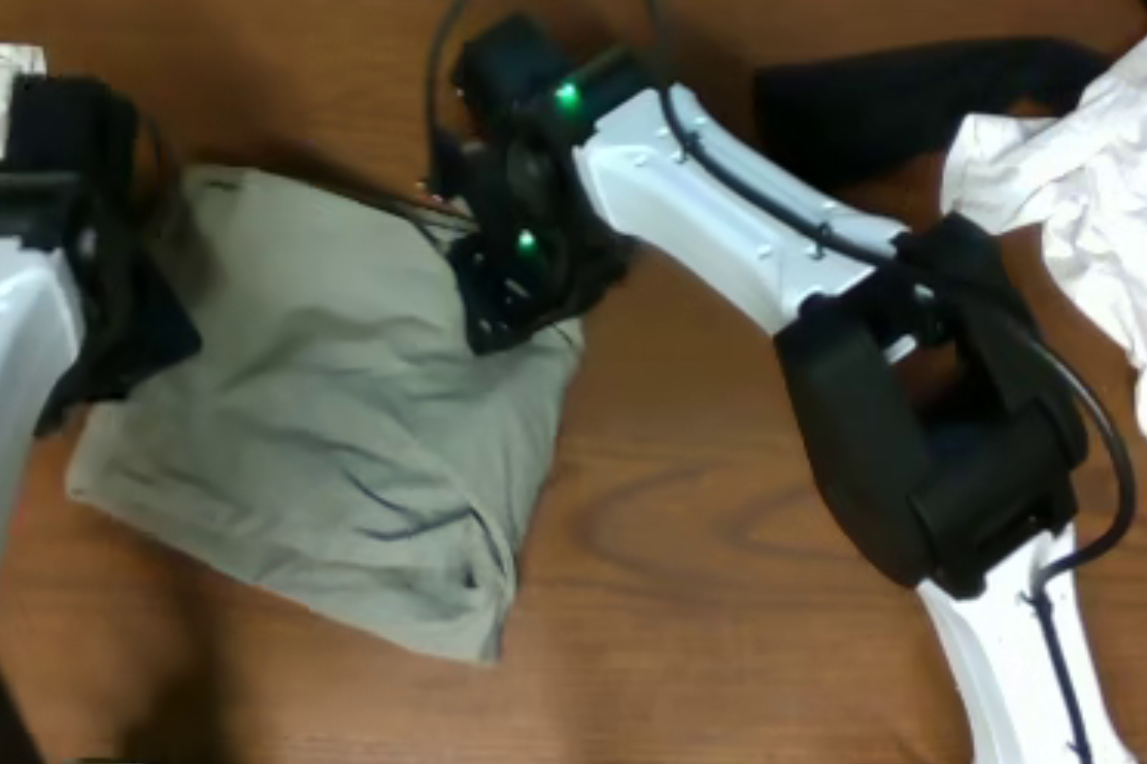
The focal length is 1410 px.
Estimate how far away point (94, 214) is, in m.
0.599
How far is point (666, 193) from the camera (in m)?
0.635
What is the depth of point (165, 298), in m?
0.772
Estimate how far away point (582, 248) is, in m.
0.806
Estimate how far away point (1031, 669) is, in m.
0.608
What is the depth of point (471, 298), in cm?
89.6
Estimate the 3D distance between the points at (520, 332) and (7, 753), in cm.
44.6
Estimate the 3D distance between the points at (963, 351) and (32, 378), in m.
0.380
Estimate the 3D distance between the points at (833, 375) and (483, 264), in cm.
35.0
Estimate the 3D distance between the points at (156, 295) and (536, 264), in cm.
21.6
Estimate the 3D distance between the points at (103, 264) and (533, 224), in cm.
27.7
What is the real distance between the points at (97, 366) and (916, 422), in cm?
41.1
